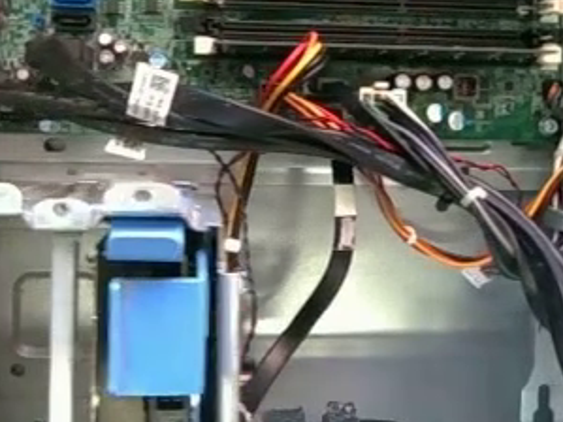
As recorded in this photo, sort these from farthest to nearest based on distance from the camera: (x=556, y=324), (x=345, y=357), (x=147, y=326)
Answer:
(x=345, y=357) → (x=556, y=324) → (x=147, y=326)

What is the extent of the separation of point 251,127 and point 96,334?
3.54 inches

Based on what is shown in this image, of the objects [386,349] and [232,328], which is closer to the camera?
[232,328]

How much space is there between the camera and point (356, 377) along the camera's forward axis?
34.0cm

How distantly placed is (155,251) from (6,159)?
167 millimetres

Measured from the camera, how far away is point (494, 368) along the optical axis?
348 mm

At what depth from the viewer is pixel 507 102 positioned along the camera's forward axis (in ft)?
1.044

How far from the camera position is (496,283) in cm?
34.3

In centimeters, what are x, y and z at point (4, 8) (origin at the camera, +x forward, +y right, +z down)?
(28.9, -11.0, -8.1)

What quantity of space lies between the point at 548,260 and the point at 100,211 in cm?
15.0

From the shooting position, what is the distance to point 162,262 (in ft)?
0.569

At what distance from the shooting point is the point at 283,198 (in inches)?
12.86

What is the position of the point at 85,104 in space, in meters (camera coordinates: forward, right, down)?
(0.243, -0.065, -0.035)

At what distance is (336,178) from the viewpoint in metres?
0.268

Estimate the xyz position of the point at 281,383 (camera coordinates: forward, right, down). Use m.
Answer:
(0.338, 0.000, 0.075)

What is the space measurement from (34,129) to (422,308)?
0.184 m

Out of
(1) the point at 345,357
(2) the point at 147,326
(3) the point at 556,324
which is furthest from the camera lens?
(1) the point at 345,357

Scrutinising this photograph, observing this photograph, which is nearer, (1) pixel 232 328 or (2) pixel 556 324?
(1) pixel 232 328

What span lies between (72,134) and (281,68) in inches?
4.33

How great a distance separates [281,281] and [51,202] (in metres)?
0.178

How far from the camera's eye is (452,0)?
0.304m

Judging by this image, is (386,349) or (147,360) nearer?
(147,360)

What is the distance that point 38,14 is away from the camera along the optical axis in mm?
290
